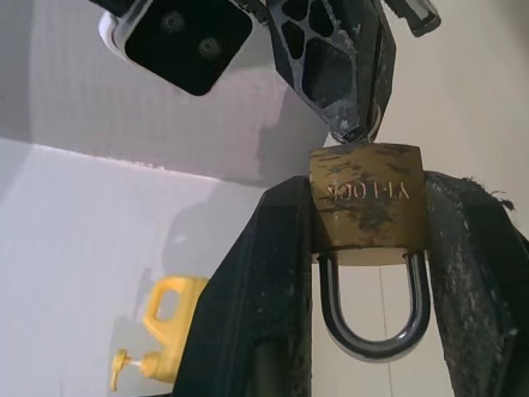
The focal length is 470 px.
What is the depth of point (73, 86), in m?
0.692
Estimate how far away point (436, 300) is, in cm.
9.0
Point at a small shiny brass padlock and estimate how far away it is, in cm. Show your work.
Pixel: (367, 186)
Edge pixels: (367, 144), (374, 359)
Size in the image = √((374 − 367)² + (359 − 144)²) = 215 px
Actual size ≈ 4.1 cm
Distance from the camera = focal length × actual size ÷ size in the image = 470 × 4.1 ÷ 215 = 9.0 cm
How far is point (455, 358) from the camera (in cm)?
7.7
